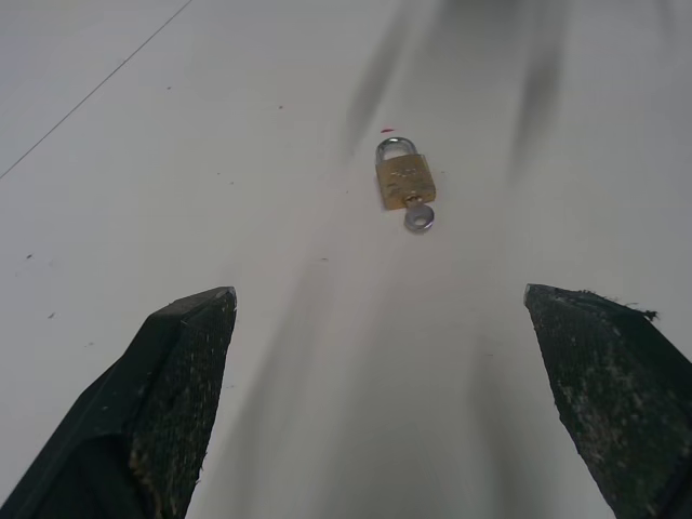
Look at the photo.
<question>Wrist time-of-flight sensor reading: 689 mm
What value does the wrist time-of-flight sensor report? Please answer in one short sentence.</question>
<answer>The wrist time-of-flight sensor reports 689 mm.</answer>
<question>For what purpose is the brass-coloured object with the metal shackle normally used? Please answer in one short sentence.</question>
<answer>It is normally used to lock things such as gates, lockers or boxes.</answer>
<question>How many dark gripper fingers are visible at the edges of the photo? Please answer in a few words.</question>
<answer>Two gripper fingers</answer>
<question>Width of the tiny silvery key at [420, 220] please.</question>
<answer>0.5 inches.</answer>
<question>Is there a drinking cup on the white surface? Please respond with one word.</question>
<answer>No</answer>
